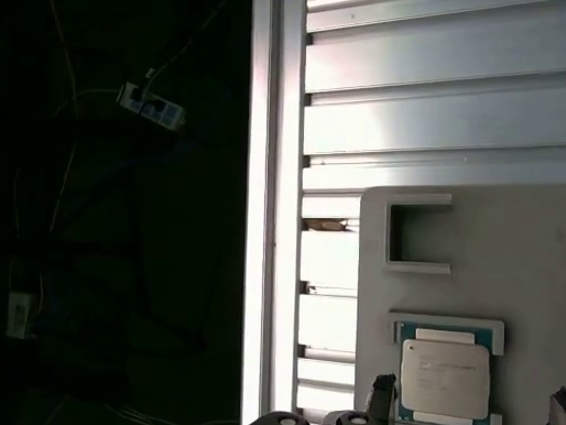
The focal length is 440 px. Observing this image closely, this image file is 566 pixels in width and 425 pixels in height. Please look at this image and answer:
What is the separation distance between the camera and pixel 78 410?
3.905 feet

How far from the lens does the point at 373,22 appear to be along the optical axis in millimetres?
254

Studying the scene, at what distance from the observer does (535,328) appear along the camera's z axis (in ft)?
0.703

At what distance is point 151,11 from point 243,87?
1.237 ft

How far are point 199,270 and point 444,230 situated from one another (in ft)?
3.164

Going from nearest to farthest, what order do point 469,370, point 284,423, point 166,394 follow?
point 284,423
point 469,370
point 166,394

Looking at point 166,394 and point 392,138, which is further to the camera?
point 166,394

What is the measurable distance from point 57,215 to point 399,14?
4.103 feet

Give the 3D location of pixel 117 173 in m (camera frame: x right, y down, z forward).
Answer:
(-0.473, -0.111, 1.221)

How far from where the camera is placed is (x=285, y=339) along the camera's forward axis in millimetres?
242

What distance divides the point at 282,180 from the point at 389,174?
0.195 feet

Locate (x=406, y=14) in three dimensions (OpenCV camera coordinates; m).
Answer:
(0.068, -0.109, 0.250)

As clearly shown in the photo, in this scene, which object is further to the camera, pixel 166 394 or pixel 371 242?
pixel 166 394

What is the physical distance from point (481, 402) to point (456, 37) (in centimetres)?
18.8

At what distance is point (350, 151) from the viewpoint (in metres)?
0.249

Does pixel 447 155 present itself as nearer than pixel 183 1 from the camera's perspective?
Yes

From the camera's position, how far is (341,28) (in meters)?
0.258

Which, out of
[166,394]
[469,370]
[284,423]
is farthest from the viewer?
[166,394]

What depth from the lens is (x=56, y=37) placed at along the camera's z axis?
1320 mm

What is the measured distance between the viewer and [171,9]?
1224mm

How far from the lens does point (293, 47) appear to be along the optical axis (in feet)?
0.854

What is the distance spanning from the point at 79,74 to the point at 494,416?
1386 mm

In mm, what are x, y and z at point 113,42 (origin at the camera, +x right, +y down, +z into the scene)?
(-494, -497, 1262)
